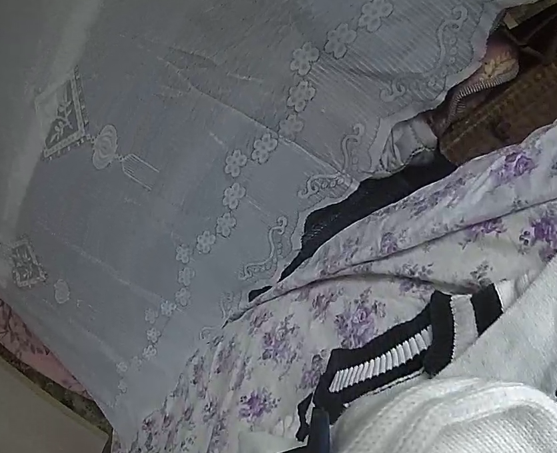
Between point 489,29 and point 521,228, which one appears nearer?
point 521,228

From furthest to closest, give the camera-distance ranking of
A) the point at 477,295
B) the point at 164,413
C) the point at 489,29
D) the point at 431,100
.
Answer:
the point at 164,413 → the point at 431,100 → the point at 489,29 → the point at 477,295

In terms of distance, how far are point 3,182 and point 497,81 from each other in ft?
3.345

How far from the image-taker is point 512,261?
0.274m

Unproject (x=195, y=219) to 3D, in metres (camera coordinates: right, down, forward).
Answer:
(-0.155, -0.016, 0.767)

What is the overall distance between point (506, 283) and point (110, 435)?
1.897m

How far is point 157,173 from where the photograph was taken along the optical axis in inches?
29.09

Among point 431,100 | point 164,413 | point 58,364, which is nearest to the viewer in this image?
point 431,100

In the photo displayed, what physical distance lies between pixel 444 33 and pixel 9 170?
2.999 ft

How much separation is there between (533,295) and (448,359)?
0.262 feet

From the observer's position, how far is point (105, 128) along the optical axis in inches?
28.29

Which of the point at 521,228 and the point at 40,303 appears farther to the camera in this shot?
the point at 40,303

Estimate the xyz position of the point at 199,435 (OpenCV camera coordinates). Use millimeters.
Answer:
(-133, 314, 570)

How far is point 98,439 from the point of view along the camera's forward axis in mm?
1578

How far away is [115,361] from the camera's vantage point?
39.78 inches

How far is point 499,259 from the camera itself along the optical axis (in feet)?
0.937

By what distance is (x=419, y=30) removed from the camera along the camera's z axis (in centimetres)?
46.0

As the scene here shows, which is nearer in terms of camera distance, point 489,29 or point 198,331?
point 489,29

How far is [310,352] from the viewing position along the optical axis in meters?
0.461

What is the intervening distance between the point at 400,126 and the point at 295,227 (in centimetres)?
25.8

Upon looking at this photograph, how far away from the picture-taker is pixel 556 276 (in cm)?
21.3

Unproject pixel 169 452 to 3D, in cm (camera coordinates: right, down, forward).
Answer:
(-22.3, 41.0, 67.4)

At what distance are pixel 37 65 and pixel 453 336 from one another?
0.856 meters
